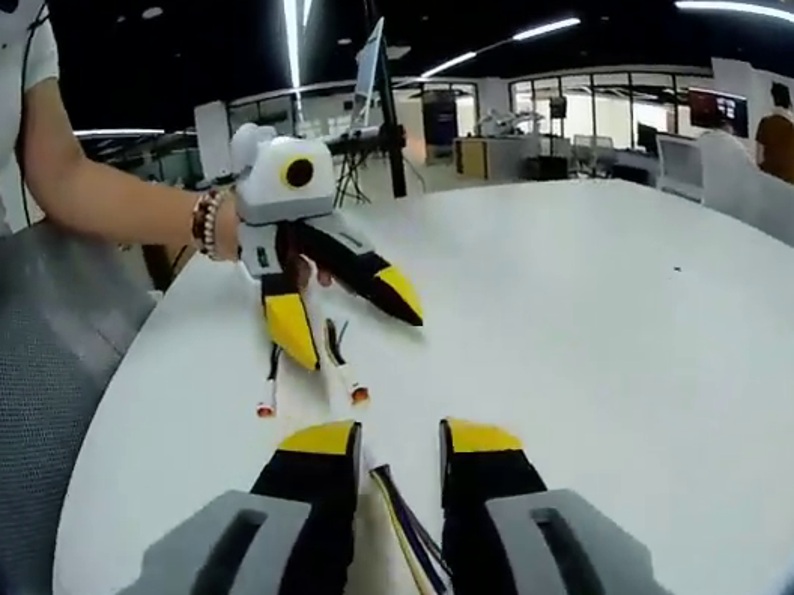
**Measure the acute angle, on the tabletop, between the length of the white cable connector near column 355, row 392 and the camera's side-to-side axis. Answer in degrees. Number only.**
72

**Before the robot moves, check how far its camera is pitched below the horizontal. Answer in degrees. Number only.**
29

